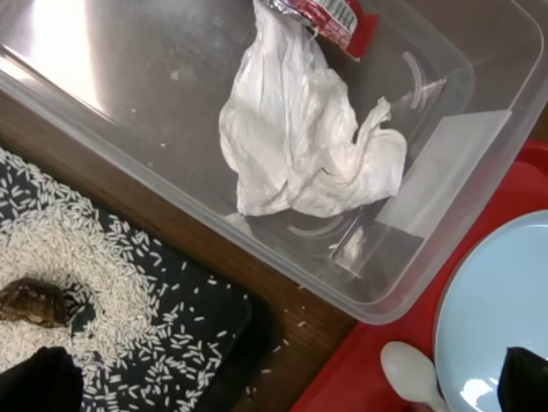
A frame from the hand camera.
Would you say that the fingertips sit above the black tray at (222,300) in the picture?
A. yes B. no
B. no
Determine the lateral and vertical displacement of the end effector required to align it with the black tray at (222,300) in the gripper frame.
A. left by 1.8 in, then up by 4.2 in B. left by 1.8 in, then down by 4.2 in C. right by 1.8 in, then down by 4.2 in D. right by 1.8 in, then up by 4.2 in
B. left by 1.8 in, then down by 4.2 in
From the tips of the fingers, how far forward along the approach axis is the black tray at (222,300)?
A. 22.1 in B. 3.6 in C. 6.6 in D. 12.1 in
C. 6.6 in
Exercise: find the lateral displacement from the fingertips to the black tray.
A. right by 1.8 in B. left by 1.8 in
B. left by 1.8 in
